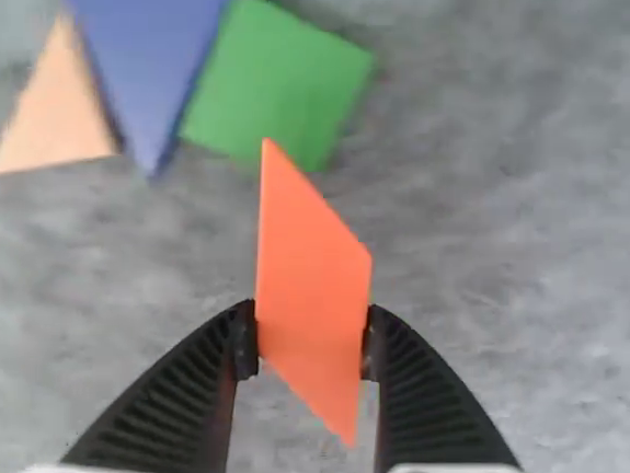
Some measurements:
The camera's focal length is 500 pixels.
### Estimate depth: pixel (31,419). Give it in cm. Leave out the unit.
17.4

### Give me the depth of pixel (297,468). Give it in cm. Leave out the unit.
18.1

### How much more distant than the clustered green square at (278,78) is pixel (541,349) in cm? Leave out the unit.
3.9

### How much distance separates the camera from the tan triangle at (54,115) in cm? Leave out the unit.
12.7

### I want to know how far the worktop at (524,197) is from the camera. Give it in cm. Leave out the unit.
14.3

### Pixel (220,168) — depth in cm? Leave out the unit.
14.0

